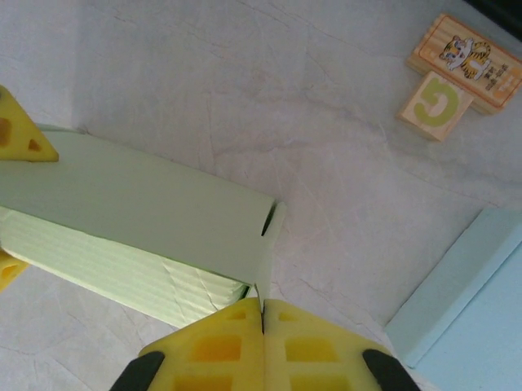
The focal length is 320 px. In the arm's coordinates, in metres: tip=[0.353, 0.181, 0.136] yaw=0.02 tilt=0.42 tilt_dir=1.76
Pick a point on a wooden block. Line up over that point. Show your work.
Wooden block: pixel (437, 103)
Going straight down, the gripper lands at: (274, 240)
Error right in the image ≈ 0.095 m
Error up in the image ≈ 0.083 m
Image right, in the arm's axes = (cos(yaw), sin(yaw)) = (cos(0.02), sin(0.02)) = (1.000, 0.020)
Image up, in the arm's axes = (-sin(yaw), cos(yaw)) = (-0.020, 1.000)
Move = error right × image right + error up × image up = 0.095 × (1.000, 0.020) + 0.083 × (-0.020, 1.000) = (0.093, 0.085) m
Target = tip + move = (0.353, 0.181) + (0.093, 0.085) = (0.446, 0.266) m
Distance to move = √(0.093² + 0.085²) = 0.126 m
Lined up to begin with (within 0.02 m)? 0.126 ≥ 0.02, so no
